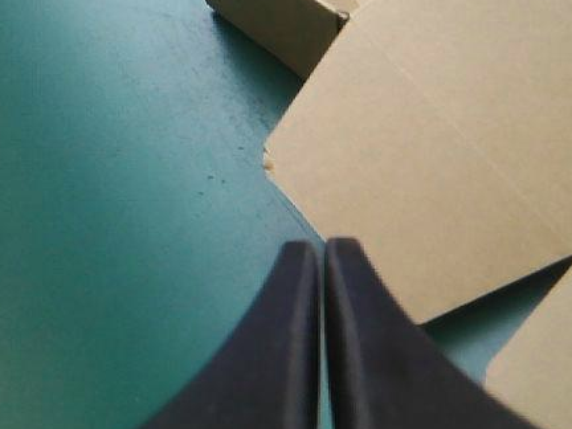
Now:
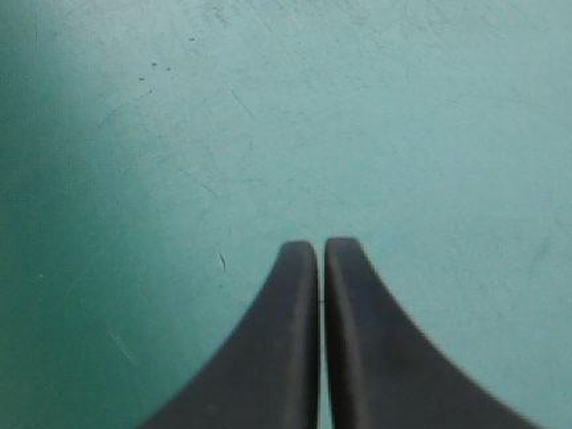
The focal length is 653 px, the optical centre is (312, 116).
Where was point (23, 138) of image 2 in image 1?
[105, 264]
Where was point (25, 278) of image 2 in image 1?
[128, 408]
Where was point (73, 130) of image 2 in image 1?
[147, 254]
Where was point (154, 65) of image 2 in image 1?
[210, 180]
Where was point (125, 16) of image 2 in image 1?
[177, 128]
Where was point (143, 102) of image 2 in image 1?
[205, 221]
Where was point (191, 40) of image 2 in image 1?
[240, 150]
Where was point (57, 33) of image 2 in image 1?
[119, 150]
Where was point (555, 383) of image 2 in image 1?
out of view
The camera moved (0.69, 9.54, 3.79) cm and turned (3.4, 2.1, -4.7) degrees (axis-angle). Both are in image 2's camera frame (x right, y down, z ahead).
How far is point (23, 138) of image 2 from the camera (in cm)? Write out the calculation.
In image 1: (105, 264)
Lens distortion: small
Without the rotation = (105, 264) rotated by (-3.4, -2.1, 4.7) degrees = (62, 288)
Parallax in y = 288 - 138 = 150 px
Pixels from centre = 288 - 116 = 172 px
Depth = (focal length * move down - pixels from centre * move ahead) / parallax = (653 * 9.54 - 172 * 3.79) / 150 = (6229.62 - 651.88) / 150 = 5577.74 / 150 = 37.2 cm
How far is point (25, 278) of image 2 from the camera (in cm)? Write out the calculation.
In image 1: (128, 408)
Lens distortion: small
Without the rotation = (128, 408) rotated by (-3.4, -2.1, 4.7) degrees = (70, 442)
Parallax in y = 442 - 278 = 164 px
Pixels from centre = 442 - 116 = 326 px
Depth = (focal length * move down - pixels from centre * move ahead) / parallax = (653 * 9.54 - 326 * 3.79) / 164 = (6229.62 - 1235.54) / 164 = 4994.08 / 164 = 30.5 cm
